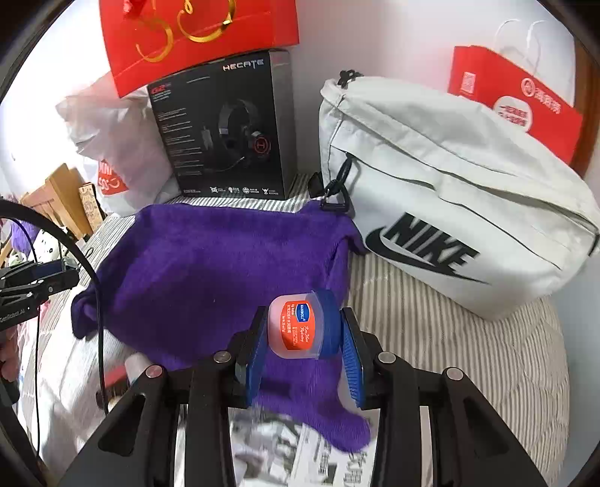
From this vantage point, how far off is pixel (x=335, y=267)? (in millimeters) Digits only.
231

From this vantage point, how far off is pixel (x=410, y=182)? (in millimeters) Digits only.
193

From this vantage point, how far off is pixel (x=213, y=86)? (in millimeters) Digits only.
228

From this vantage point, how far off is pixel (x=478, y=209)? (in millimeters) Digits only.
159

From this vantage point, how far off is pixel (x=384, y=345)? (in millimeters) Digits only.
205

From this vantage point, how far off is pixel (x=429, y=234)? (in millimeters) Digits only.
190

